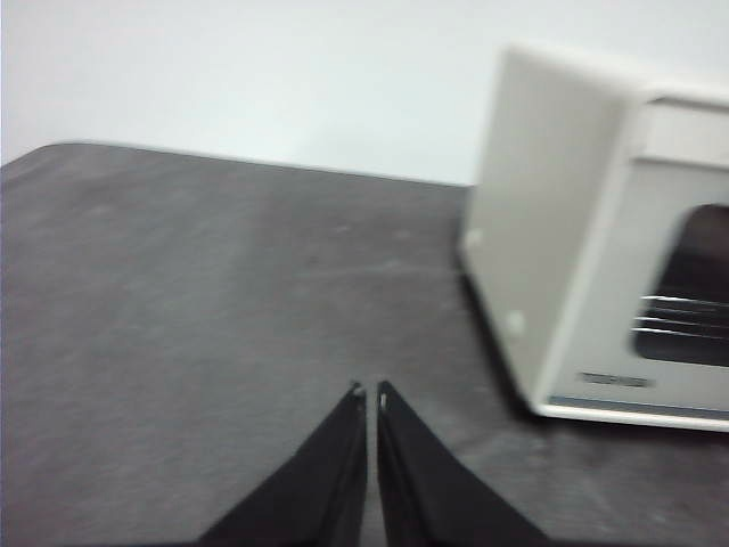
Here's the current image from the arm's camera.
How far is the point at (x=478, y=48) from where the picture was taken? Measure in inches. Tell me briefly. The point at (x=478, y=48) lies at roughly 25.2 in from the camera.
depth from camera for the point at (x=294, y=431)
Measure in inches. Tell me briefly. The point at (x=294, y=431) is at a depth of 11.4 in.
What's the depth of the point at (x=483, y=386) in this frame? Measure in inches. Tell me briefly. The depth of the point at (x=483, y=386) is 13.5 in.
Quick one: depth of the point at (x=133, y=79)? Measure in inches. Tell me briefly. Seen from the camera, the point at (x=133, y=79) lies at a depth of 25.4 in.
